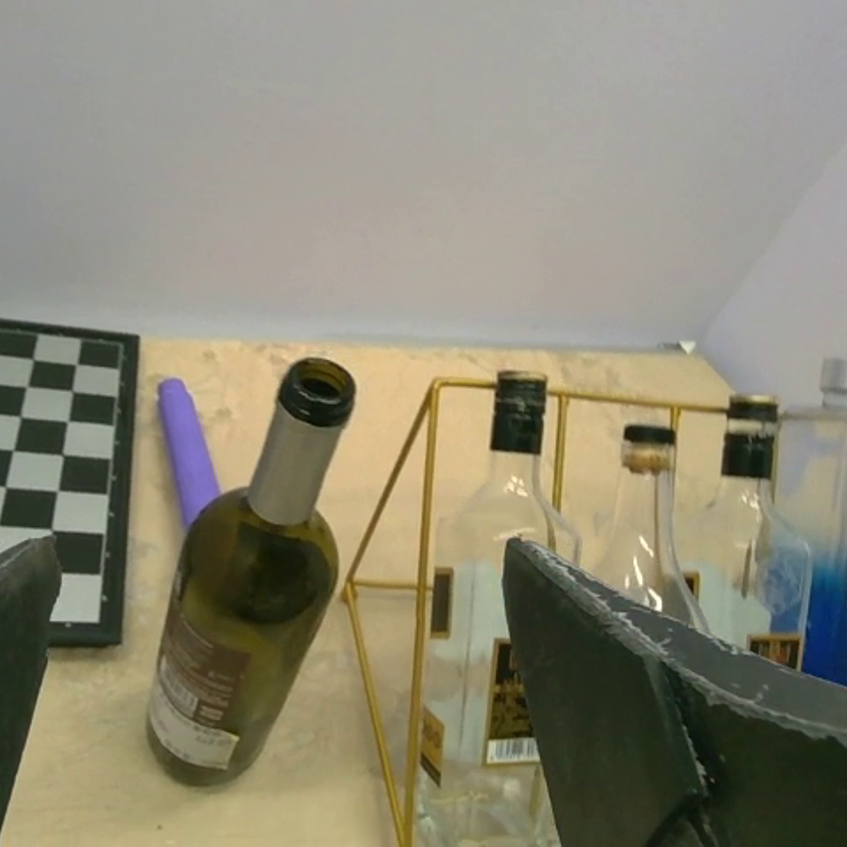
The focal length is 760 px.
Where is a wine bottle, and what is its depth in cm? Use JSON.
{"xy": [260, 556], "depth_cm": 32.0}
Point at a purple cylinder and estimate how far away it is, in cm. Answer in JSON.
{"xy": [186, 436], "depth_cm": 60.3}
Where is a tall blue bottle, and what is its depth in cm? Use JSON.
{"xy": [846, 459], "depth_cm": 46.5}
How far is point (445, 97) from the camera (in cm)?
67.4
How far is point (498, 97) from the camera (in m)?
0.688
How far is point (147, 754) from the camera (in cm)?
45.0
